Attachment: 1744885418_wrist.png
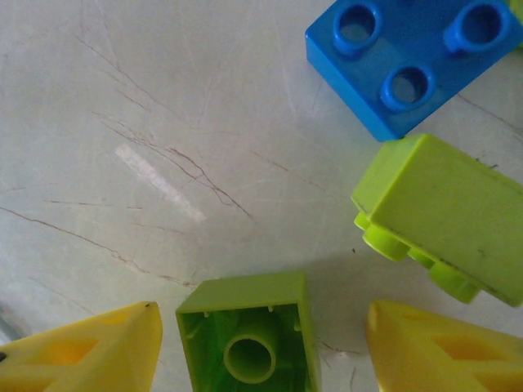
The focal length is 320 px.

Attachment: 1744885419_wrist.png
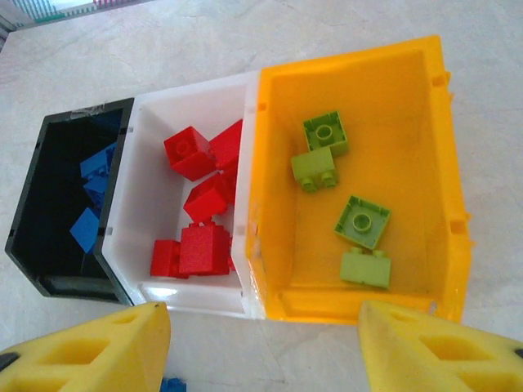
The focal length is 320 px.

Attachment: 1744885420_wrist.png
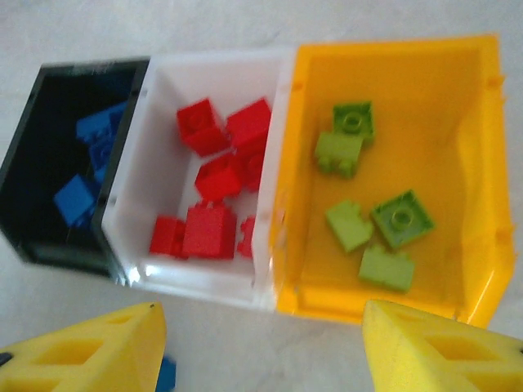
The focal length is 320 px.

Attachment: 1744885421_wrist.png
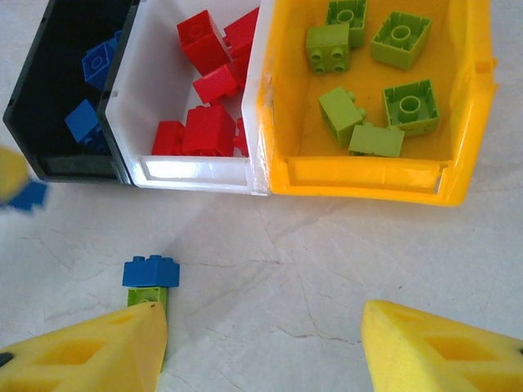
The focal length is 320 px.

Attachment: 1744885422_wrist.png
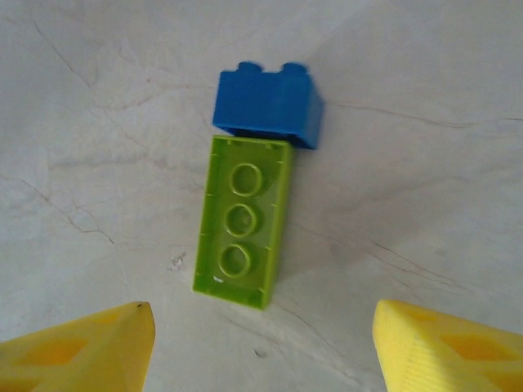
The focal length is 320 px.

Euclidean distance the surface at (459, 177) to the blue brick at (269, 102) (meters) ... 0.071
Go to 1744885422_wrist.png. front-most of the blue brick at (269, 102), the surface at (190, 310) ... blue brick at (269, 102)
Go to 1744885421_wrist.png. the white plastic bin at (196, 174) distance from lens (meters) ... 0.243
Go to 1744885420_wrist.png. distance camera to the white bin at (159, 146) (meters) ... 0.261
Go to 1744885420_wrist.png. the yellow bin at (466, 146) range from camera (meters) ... 0.200
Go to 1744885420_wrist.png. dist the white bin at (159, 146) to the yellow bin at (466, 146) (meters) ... 0.220
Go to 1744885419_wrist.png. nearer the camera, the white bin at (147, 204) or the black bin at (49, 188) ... white bin
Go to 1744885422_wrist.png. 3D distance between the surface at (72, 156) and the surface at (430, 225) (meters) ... 0.173
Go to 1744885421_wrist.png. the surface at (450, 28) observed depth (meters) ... 0.209
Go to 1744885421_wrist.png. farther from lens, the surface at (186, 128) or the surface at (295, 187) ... surface at (186, 128)
